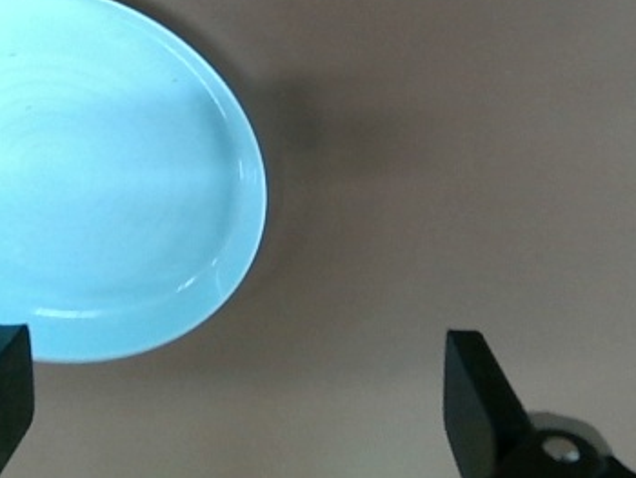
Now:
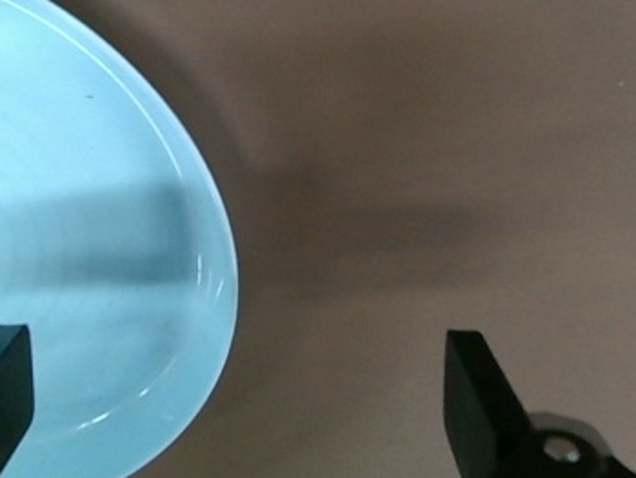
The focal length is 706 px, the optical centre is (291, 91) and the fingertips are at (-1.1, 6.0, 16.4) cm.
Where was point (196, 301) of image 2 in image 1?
[240, 199]
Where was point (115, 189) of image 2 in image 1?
[186, 131]
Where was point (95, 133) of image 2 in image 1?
[176, 101]
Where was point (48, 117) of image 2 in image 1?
[148, 91]
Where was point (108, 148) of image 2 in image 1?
[184, 111]
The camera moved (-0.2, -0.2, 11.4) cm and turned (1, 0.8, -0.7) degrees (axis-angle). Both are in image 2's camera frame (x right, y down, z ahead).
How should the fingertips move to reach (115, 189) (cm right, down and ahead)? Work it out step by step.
Same point in image 1: (186, 131)
Lens distortion: small
Without the rotation = (186, 131) rotated by (-1, -0.8, 0.7) degrees = (175, 142)
Disparity in x = 175 - 115 = 60 px
Pixels from centre = 175 - 291 = -116 px
Depth = (focal length * move right - pixels from centre * move ahead) / disparity = (706 * (-0.2) - (-116) * 11.4) / 60 = (-141.2 - (-1322.4)) / 60 = 1181.2 / 60 = 19.7 cm
Right of the camera = (x - centre x) * depth / focal length = (115 - 291) * 19.7 / 706 = -4.9 cm
Down from the camera = (y - centre y) * depth / focal length = (189 - 91) * 19.7 / 706 = 2.7 cm
Offset = (right, down, depth) - fingertips = (-4.9, 2.7, 19.7) - (-1.1, 6.0, 16.4) = (-3.8, -3.3, 3.3) cm
Between the fingers? no
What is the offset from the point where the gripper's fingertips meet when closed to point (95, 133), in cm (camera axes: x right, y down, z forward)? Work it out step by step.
Same point in image 1: (176, 101)
Lens distortion: small
Without the rotation = (176, 101) rotated by (-1, -0.8, 0.7) degrees = (166, 112)
Disparity in x = 166 - 95 = 71 px
Pixels from centre = 166 - 291 = -125 px
Depth = (focal length * move right - pixels from centre * move ahead) / disparity = (706 * (-0.2) - (-125) * 11.4) / 71 = (-141.2 - (-1425)) / 71 = 1283.8 / 71 = 18.1 cm
Right of the camera = (x - centre x) * depth / focal length = (95 - 291) * 18.1 / 706 = -5.0 cm
Down from the camera = (y - centre y) * depth / focal length = (133 - 91) * 18.1 / 706 = 1.1 cm
Offset = (right, down, depth) - fingertips = (-5.0, 1.1, 18.1) - (-1.1, 6.0, 16.4) = (-3.9, -4.9, 1.7) cm
Between the fingers? no
